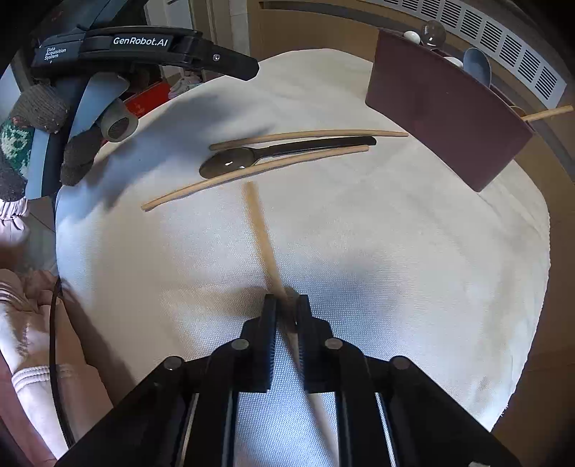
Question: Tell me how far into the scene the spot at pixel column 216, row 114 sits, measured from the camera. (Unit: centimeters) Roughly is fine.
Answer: 21 cm

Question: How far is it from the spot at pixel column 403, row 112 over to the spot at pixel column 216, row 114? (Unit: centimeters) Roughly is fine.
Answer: 21 cm

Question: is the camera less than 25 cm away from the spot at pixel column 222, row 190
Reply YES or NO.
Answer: YES

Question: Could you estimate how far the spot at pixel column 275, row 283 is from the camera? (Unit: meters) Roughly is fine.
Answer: 0.13 m

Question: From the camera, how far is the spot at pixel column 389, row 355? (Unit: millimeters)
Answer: 108 mm

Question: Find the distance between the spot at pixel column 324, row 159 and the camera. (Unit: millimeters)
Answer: 172 mm

